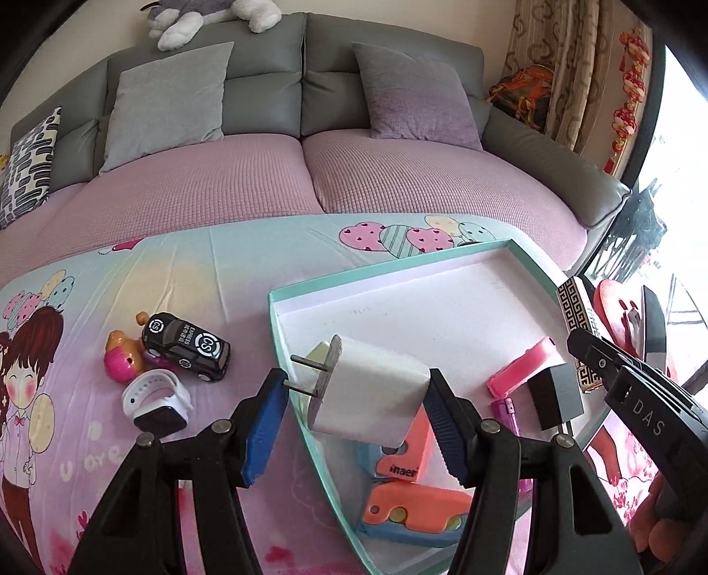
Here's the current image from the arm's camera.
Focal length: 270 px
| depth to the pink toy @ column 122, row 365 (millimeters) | 147 |
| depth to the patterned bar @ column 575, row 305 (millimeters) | 142 |
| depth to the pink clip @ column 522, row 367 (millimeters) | 170 |
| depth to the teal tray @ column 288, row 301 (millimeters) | 219 |
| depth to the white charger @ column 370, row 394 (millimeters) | 105 |
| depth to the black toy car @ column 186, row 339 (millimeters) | 164 |
